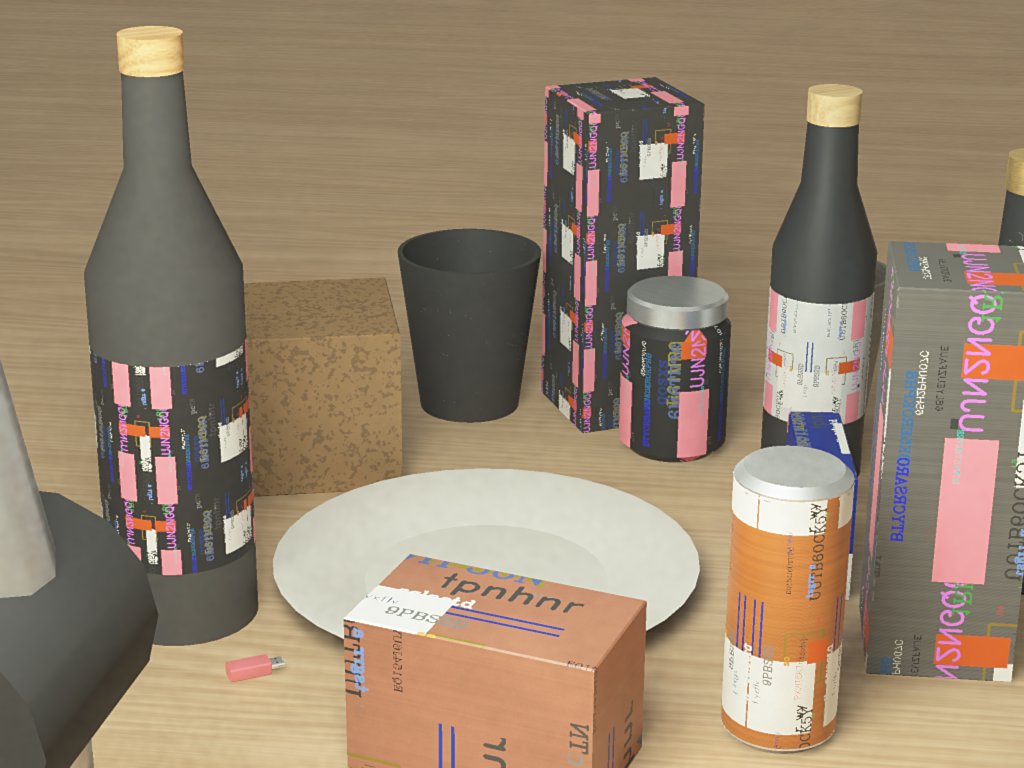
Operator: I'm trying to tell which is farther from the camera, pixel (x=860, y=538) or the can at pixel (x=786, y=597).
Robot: Pixel (x=860, y=538)
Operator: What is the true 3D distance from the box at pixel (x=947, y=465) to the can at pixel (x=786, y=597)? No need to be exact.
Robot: 11cm
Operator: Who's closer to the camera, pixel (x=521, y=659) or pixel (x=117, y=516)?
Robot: Pixel (x=521, y=659)
